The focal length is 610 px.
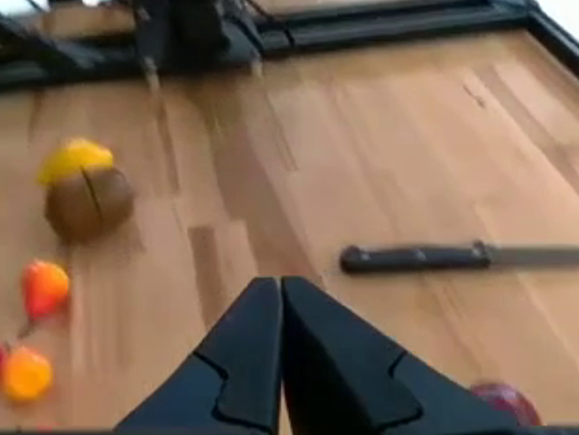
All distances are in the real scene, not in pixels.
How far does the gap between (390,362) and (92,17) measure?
0.69 m

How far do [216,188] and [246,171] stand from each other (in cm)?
3.2

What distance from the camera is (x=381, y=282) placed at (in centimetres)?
44.0

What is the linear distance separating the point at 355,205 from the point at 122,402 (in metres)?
0.23

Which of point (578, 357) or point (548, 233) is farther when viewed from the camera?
point (548, 233)

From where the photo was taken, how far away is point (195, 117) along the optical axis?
56.7 centimetres

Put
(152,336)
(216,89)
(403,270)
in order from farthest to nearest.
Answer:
(216,89) > (403,270) > (152,336)

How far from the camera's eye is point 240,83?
0.61 m

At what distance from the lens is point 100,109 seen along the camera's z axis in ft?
1.88

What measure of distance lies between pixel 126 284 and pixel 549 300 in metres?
0.29

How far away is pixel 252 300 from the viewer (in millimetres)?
93

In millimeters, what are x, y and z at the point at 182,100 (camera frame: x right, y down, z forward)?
(-106, -115, 586)

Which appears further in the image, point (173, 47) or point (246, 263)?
point (173, 47)

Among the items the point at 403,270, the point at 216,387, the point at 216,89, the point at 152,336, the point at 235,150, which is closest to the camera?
the point at 216,387

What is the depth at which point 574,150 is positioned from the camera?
54.9 centimetres

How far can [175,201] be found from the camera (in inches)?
19.18

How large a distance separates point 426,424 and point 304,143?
493 mm

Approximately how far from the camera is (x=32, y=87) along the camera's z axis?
589 millimetres

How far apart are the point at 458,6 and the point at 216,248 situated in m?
0.44

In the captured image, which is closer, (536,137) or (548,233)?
(548,233)

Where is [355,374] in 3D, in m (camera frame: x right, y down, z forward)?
(0.007, 0.018, 0.070)

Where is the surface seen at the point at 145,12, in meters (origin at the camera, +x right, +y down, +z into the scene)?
(-0.158, -0.225, 0.642)

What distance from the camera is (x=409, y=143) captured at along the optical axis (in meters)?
0.55
